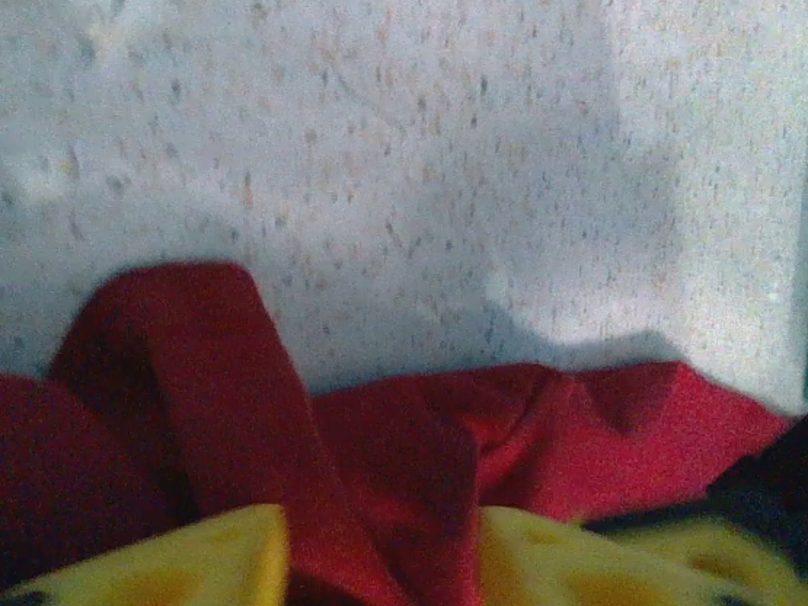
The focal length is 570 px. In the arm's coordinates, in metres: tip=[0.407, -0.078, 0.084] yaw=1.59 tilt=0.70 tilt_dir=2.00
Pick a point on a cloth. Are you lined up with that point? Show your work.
Cloth: at (173, 415)
Going straight down, the gripper lands at: (332, 502)
Gap right in the image ≈ -0.020 m
Gap up in the image ≈ 0.014 m
Image right, in the arm's axes = (cos(yaw), sin(yaw)) = (cos(1.59), sin(1.59)) = (-0.019, 1.000)
Image up, in the arm's axes = (-sin(yaw), cos(yaw)) = (-1.000, -0.019)
Move = gap right × image right + gap up × image up = -0.020 × (-0.019, 1.000) + 0.014 × (-1.000, -0.019) = (-0.014, -0.020) m
Target = tip + move = (0.407, -0.078) + (-0.014, -0.020) = (0.393, -0.098) m
Distance to move = √((-0.014)² + (-0.020)²) = 0.024 m
Lined up (within 0.02 m)? 0.024 ≥ 0.02, so no
